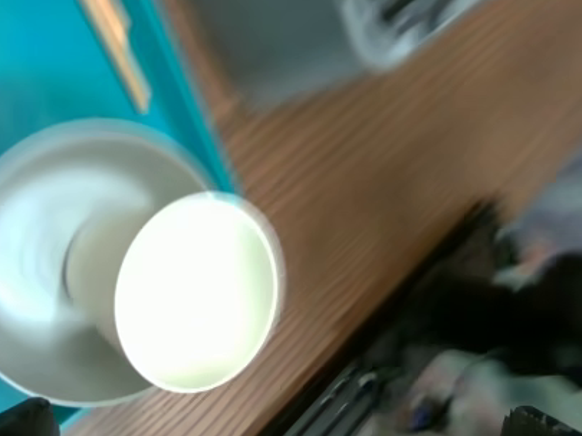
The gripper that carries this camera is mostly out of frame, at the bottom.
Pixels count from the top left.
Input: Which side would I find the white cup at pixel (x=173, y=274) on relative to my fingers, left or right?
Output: left
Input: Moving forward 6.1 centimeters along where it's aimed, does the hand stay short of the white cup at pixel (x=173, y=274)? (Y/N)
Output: Y
